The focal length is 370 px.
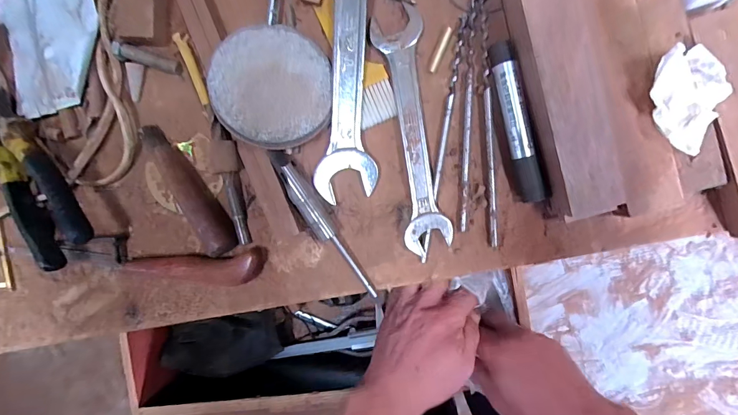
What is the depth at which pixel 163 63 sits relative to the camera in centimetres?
31.7

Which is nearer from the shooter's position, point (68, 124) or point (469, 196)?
point (469, 196)

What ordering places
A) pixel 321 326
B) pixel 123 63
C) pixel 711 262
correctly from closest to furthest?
pixel 123 63, pixel 321 326, pixel 711 262

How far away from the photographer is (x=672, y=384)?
94.5cm

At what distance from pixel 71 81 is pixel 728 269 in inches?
52.11

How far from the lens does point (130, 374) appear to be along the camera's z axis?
43.2 cm

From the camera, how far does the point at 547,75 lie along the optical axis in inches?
10.13

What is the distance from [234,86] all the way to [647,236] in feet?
1.129

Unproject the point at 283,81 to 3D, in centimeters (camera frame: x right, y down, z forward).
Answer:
(-6.8, -10.0, 29.4)

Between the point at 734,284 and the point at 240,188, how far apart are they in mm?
1202

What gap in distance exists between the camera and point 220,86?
0.283m

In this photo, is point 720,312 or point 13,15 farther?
point 720,312

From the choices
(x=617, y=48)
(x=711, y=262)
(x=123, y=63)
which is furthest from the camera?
(x=711, y=262)

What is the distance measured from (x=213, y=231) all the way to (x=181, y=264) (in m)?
0.042

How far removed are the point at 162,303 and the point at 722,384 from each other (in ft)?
4.211

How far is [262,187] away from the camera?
0.311 m

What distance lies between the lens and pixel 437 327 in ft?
1.074

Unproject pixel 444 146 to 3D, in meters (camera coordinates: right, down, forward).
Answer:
(0.061, -0.050, 0.303)

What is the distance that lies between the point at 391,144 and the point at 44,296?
35.6 centimetres

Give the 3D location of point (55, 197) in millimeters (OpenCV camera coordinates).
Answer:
(-251, -8, 296)

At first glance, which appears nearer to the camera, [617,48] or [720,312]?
[617,48]

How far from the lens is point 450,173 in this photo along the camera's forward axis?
30.4cm

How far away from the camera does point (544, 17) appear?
253 millimetres
